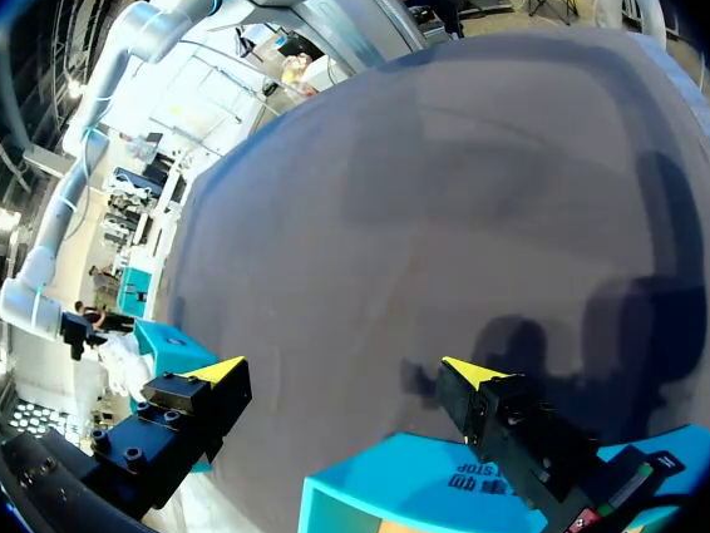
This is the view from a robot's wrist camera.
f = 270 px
- camera range to the surface at column 280, row 45: 185 centimeters
- camera range to the surface at column 284, row 437: 33 centimeters
- camera range to the surface at column 374, row 391: 28 centimeters
- camera range to the surface at column 287, row 385: 35 centimeters
- camera range to the surface at column 481, row 57: 31 centimeters
- camera range to the surface at column 374, row 359: 29 centimeters
